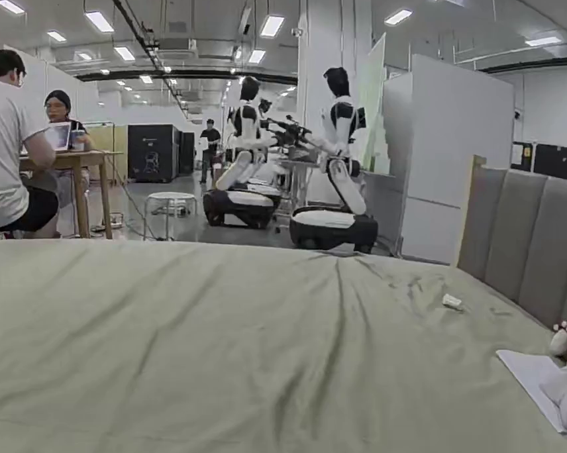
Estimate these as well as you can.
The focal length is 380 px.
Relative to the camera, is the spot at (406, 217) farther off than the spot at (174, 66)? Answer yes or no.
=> no
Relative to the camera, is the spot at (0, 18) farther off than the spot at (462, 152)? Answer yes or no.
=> yes
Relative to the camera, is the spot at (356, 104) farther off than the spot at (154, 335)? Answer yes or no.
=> yes
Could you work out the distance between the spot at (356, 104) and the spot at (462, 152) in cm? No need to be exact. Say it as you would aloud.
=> ninety-eight centimetres
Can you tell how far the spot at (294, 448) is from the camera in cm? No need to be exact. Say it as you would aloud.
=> thirty-two centimetres
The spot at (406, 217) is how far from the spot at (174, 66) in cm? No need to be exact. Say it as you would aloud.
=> six hundred sixty-five centimetres
